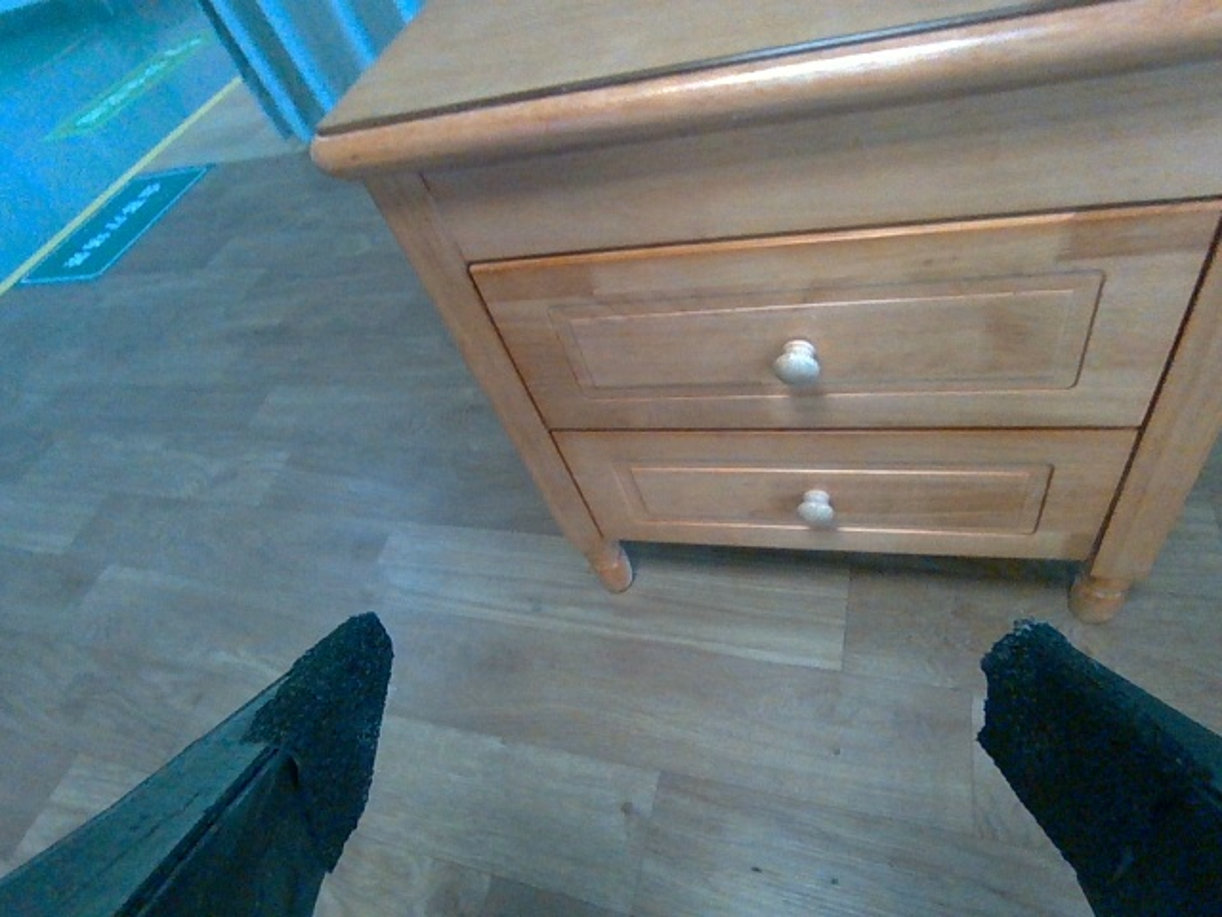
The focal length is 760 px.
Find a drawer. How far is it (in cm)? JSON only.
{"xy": [982, 491], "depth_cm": 50.8}
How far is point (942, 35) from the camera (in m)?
0.293
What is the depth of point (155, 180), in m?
1.955
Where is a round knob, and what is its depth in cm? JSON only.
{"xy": [795, 367], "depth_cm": 42.7}
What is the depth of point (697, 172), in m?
0.367
